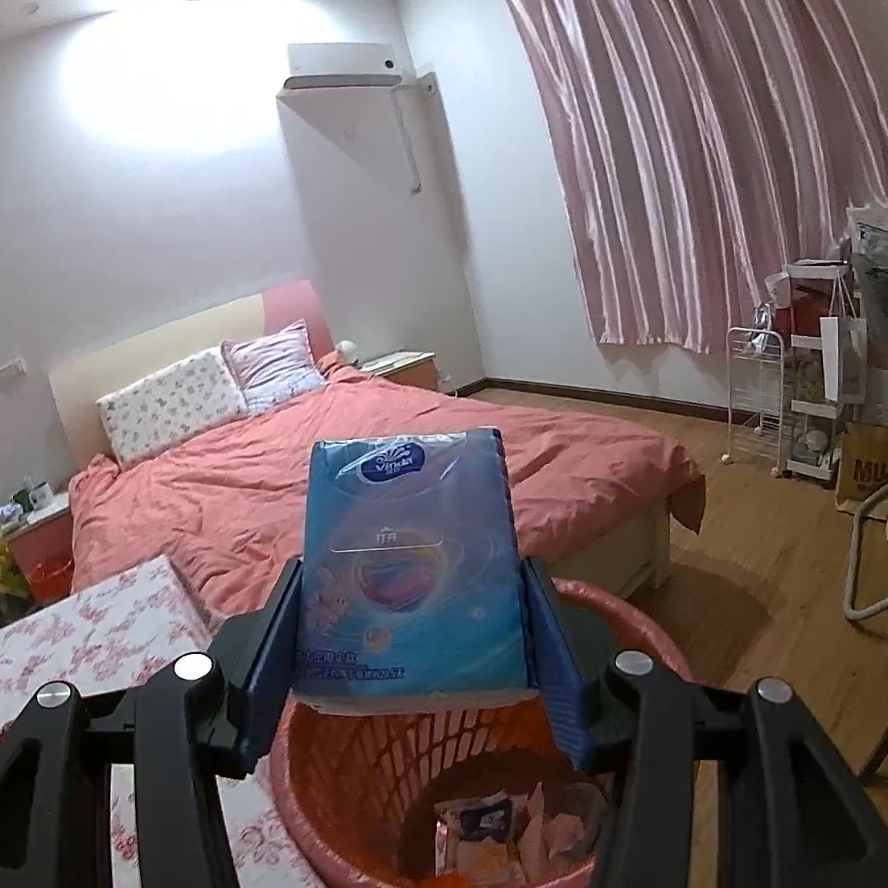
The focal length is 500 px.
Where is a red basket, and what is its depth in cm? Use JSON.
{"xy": [347, 780], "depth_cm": 31.9}
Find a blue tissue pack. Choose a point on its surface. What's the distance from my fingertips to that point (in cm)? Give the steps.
Where the fingertips would meet: at (421, 582), depth ≈ 12.9 cm
Blue tissue pack: at (410, 573), depth ≈ 10.5 cm
Forward = object depth - fingertip depth = 10.5 - 12.9 = -2.4 cm
Right of the fingertips ≈ -0.3 cm
Down from the fingertips ≈ -0.9 cm
Distance = √(forward² + right² + down²) = √((-2.4)² + (-0.3)² + (-0.9)²) = 2.6 cm
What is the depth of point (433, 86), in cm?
269.1
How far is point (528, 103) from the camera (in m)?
2.251
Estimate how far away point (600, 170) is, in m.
2.069
